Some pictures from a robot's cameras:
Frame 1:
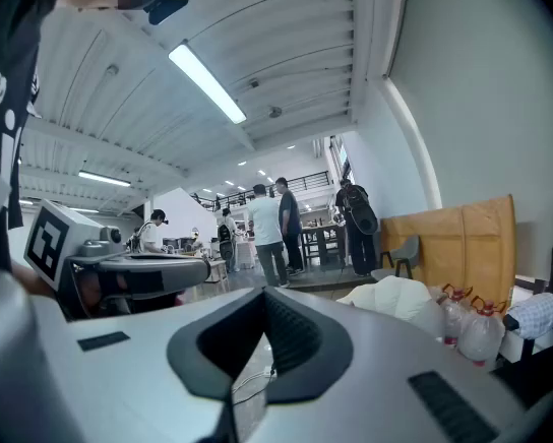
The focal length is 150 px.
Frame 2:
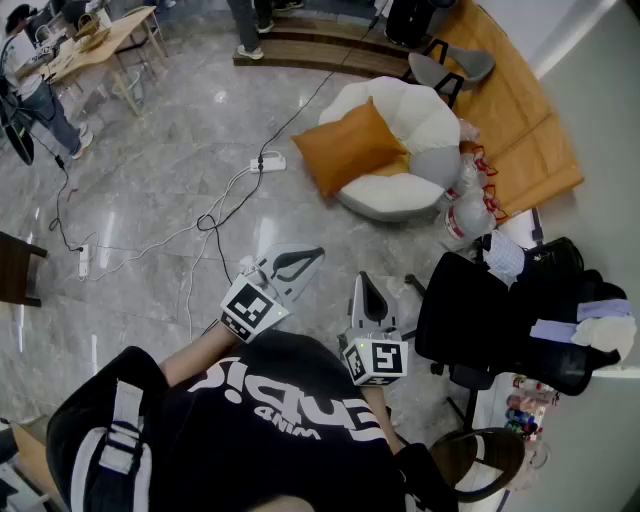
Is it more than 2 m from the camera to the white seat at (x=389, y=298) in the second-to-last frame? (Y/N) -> N
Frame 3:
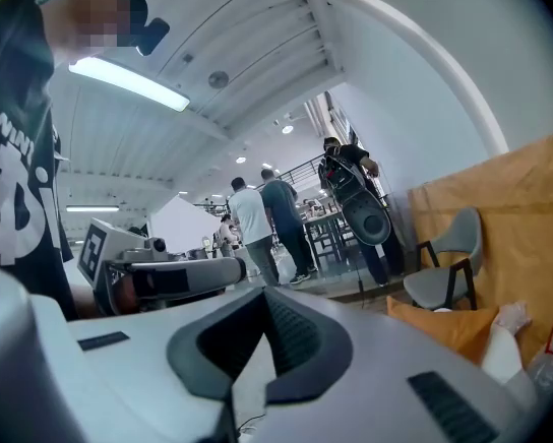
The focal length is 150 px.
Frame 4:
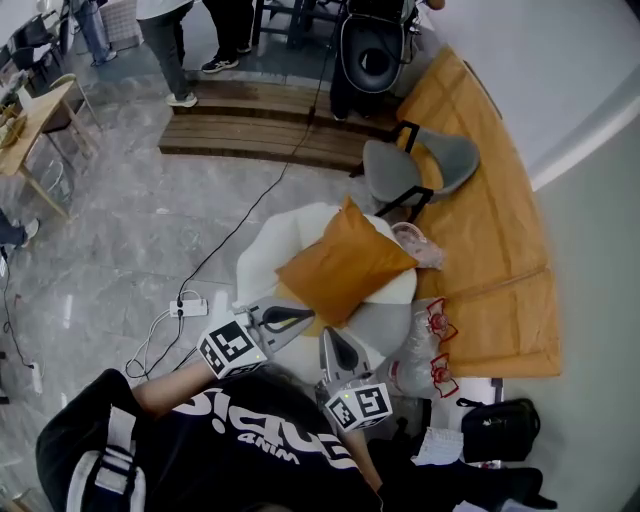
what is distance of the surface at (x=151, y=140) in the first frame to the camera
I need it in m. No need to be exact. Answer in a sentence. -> The depth is 1.9 m.
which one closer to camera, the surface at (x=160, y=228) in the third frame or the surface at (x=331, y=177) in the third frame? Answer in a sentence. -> The surface at (x=331, y=177) in the third frame is in front.
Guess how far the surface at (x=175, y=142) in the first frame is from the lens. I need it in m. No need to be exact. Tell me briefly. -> Depth: 2.2 m.
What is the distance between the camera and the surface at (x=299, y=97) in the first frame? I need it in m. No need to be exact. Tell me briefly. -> Looks like 1.8 m.
